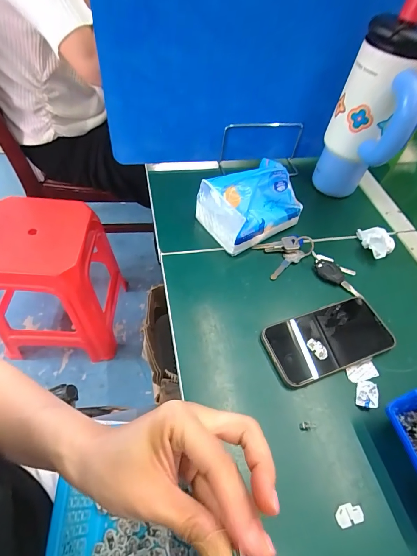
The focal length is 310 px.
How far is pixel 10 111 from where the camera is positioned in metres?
0.83

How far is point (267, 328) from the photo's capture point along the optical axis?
15.47 inches

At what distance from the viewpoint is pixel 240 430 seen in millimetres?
200

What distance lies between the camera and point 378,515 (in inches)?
11.64

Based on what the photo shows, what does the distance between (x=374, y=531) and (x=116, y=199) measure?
0.99 metres

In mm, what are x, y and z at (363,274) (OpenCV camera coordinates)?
(234, -5, 472)

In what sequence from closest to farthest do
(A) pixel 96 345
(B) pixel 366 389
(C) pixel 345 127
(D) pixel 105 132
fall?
(B) pixel 366 389 < (C) pixel 345 127 < (D) pixel 105 132 < (A) pixel 96 345

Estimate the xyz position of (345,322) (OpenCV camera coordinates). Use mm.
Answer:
(179, 59, 409)

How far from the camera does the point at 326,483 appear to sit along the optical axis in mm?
305

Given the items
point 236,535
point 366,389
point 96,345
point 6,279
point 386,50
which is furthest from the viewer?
point 96,345

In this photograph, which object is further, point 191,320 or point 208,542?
point 191,320

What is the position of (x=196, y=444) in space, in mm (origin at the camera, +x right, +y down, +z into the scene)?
(-7, 97, 182)

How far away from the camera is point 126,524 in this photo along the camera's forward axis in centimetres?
37.5

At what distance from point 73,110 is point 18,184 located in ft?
3.51

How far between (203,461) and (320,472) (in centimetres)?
20.0

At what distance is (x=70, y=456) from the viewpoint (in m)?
0.21

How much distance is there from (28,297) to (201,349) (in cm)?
107.4

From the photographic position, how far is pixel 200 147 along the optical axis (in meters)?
0.59

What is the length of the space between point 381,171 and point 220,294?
1.753 ft

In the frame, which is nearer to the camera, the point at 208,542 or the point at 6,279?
the point at 208,542

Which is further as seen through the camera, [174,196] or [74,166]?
[74,166]

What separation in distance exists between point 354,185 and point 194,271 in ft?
1.14

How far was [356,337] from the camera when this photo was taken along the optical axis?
1.308ft
